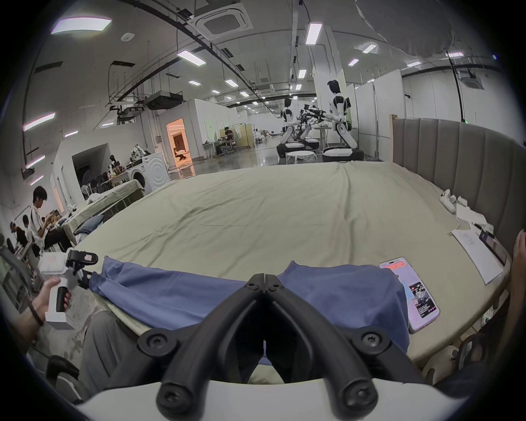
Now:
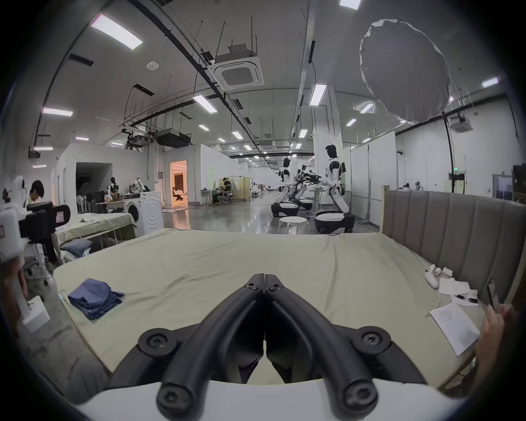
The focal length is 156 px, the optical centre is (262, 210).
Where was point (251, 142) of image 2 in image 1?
[248, 88]
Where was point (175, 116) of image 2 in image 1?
[161, 78]
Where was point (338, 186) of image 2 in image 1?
[344, 121]
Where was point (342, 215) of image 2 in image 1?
[350, 150]
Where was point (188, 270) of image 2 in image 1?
[198, 203]
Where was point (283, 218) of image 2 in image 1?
[290, 154]
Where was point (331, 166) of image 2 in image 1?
[335, 101]
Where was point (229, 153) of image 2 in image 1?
[226, 103]
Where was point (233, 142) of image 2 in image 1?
[228, 92]
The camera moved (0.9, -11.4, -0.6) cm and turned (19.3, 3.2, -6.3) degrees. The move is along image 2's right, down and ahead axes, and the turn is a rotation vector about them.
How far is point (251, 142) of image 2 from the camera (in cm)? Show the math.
Same point in image 1: (248, 88)
Lens distortion: too large to triangulate
Depth by eye ~ 849.4 cm
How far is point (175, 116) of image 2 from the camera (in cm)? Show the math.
Same point in image 1: (161, 78)
Lens distortion: too large to triangulate
Depth by eye ~ 665.9 cm
